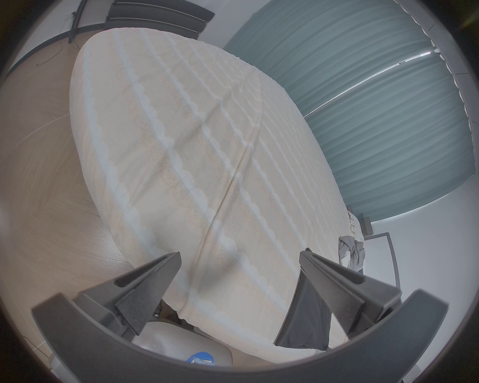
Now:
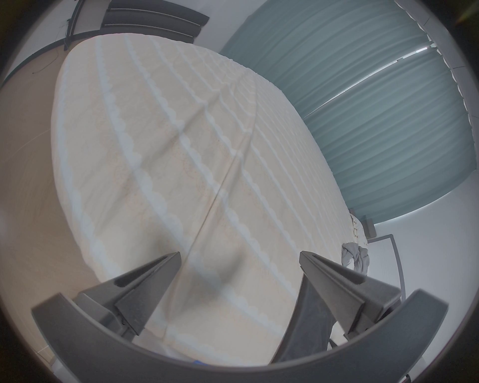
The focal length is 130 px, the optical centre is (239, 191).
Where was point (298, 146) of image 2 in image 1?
[299, 143]
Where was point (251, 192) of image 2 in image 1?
[260, 178]
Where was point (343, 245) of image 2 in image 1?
[340, 238]
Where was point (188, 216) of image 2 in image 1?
[212, 192]
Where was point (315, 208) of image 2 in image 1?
[314, 199]
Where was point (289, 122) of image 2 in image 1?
[291, 120]
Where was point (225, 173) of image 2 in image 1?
[239, 160]
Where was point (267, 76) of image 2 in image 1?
[270, 74]
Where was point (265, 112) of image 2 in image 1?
[270, 109]
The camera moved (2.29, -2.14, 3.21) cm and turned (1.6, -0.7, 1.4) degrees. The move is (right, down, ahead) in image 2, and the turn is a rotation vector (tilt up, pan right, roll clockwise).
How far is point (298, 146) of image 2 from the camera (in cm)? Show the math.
In image 1: (299, 143)
Lens distortion: too large to triangulate
Depth ≈ 52.5 cm
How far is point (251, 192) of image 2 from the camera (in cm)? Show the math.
In image 1: (260, 178)
Lens distortion: small
Corrected for the turn = (260, 178) rotated by (-1.6, 0.7, -1.4) degrees = (261, 181)
Parallax in y = 181 − 192 = -11 px
Pixels from centre = 181 − 191 = -10 px
Depth = (focal length × move down − pixels from centre × move ahead) / parallax = (130 × (-2.14) − (-10) × 3.21) / (-11) = (-278.2 − (-32.1)) / (-11) = -246.1 / (-11) = 22.4 cm
